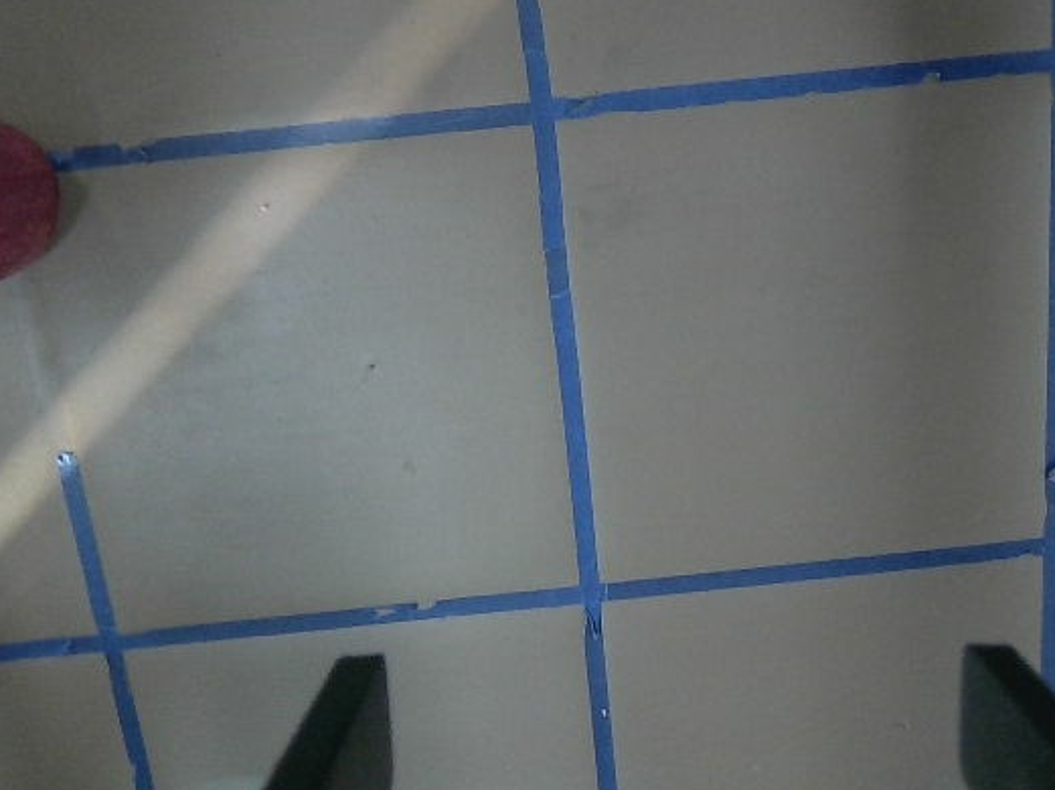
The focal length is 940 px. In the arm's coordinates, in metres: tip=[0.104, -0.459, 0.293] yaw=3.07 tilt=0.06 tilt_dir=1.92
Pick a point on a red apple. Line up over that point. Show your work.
Red apple: at (3, 191)
Going straight down, the gripper lands at: (610, 350)
Gap right in the picture: about -0.246 m
Gap up in the picture: about 0.082 m
Picture right, in the arm's axes = (cos(yaw), sin(yaw)) = (cos(3.07), sin(3.07)) = (-0.997, 0.072)
Picture up, in the arm's axes = (-sin(yaw), cos(yaw)) = (-0.072, -0.997)
Move = gap right * picture right + gap up * picture up = -0.246 * (-0.997, 0.072) + 0.082 * (-0.072, -0.997) = (0.239, -0.099) m
Target = tip + move = (0.104, -0.459) + (0.239, -0.099) = (0.343, -0.558) m
Distance to move = sqrt(0.239^2 + (-0.099)^2) = 0.259 m
Lined up already (within 0.02 m)? 0.259 >= 0.02, so no
